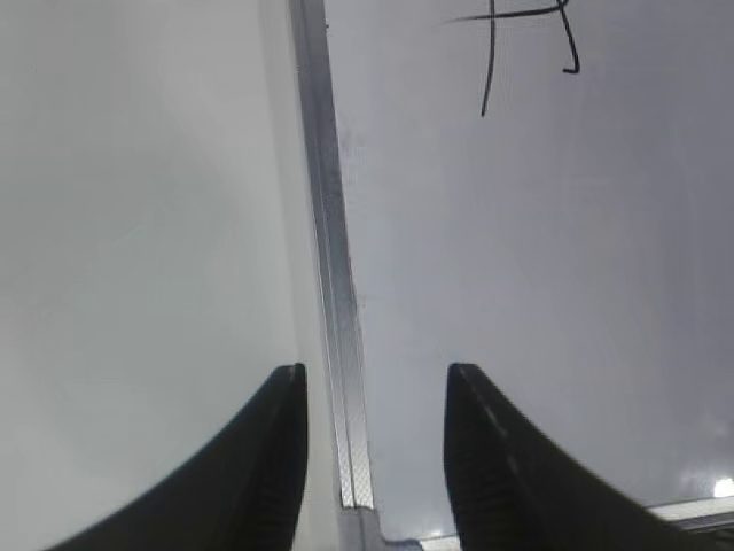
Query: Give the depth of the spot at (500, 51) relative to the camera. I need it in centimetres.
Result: I'd estimate 31.4 centimetres.
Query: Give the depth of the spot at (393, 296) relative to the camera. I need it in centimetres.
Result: I'd estimate 32.0 centimetres.
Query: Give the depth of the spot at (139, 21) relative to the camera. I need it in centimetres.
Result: I'd estimate 29.0 centimetres.
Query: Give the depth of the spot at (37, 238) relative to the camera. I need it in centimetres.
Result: I'd estimate 29.5 centimetres.
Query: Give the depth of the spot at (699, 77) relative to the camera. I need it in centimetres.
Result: I'd estimate 32.9 centimetres.
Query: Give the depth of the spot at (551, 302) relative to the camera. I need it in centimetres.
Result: I'd estimate 33.1 centimetres.
